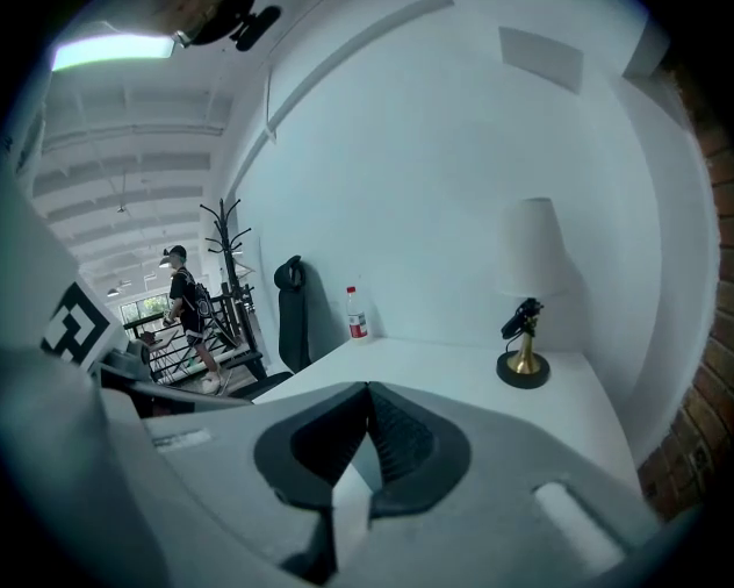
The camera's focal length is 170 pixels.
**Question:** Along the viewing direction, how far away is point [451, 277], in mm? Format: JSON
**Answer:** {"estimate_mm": 498}

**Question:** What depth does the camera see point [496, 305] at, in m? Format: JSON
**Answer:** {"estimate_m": 0.429}

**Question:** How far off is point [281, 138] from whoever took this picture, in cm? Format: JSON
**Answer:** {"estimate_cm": 86.9}

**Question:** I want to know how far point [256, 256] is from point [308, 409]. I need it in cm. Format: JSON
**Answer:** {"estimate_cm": 172.1}

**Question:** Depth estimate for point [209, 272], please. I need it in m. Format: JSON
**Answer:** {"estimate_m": 3.593}

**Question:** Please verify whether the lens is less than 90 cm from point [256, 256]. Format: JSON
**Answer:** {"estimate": false}

